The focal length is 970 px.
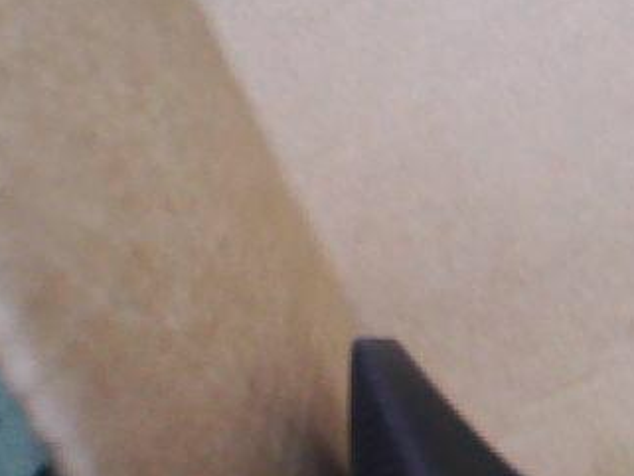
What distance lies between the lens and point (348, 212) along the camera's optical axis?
0.179 metres

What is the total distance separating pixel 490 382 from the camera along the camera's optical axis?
0.620 ft

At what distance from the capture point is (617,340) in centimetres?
18.2

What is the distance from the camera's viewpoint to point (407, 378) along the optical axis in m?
0.107

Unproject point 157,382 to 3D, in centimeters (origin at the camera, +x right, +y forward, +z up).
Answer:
(-1.4, 8.7, -1.3)

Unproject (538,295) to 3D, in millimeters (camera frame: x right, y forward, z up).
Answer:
(40, 181, -10)

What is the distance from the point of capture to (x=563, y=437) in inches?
7.43

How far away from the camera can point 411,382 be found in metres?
0.106

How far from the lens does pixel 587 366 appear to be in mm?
186

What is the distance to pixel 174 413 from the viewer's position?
0.088 metres

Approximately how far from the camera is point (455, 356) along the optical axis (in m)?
0.186

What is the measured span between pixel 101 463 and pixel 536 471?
13.0cm

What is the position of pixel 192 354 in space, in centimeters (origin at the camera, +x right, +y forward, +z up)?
(-1.2, 9.7, -1.1)
